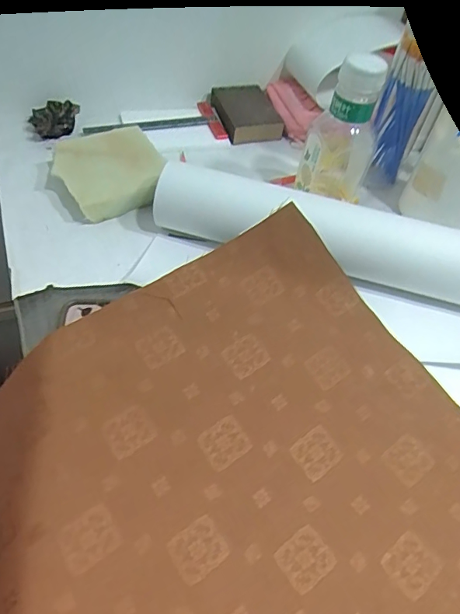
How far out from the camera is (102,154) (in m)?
0.493

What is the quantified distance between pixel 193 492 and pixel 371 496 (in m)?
0.126

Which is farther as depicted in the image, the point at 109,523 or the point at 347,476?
the point at 347,476

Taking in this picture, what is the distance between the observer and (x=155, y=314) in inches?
15.02

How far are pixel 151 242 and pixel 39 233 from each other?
0.359ft

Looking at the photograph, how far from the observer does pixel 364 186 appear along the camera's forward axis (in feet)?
1.816

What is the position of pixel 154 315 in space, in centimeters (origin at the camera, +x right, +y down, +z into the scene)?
(-6.2, 0.7, 38.1)

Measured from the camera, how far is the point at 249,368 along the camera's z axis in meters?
0.367

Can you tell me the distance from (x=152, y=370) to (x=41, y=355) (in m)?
0.091

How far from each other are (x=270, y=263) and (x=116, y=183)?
18.3 cm

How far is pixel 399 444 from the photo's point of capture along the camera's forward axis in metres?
0.352

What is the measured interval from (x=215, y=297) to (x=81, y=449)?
160 millimetres

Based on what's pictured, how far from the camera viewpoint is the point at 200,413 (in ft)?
1.129

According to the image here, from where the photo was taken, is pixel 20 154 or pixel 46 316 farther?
pixel 20 154

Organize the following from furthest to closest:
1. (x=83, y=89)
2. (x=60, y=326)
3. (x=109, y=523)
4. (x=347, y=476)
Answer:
1. (x=83, y=89)
2. (x=60, y=326)
3. (x=347, y=476)
4. (x=109, y=523)

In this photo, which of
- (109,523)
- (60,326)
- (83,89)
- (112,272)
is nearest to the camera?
(109,523)

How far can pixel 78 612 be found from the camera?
268mm

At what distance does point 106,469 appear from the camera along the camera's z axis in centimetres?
31.4

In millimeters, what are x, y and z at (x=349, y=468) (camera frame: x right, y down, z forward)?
(87, 118, 338)

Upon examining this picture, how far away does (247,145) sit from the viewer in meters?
0.574

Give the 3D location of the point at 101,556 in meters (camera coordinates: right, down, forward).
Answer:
(-0.080, 0.154, 0.287)

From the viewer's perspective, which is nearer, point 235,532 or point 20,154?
point 235,532

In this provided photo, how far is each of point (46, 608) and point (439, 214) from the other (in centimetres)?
47.8
